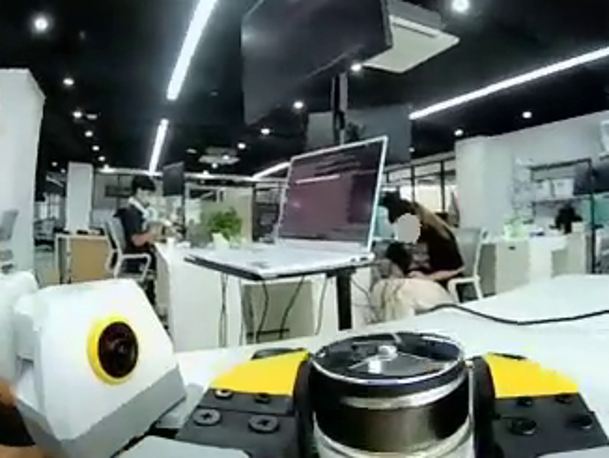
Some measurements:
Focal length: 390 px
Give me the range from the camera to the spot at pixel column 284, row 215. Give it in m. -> about 1.012m
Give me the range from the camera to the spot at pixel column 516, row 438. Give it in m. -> about 0.062m
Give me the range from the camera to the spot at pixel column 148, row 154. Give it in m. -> about 6.134m
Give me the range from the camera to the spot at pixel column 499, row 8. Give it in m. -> about 2.910m
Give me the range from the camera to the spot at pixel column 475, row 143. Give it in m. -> about 5.147m
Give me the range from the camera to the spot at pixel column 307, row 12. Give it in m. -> about 0.797m
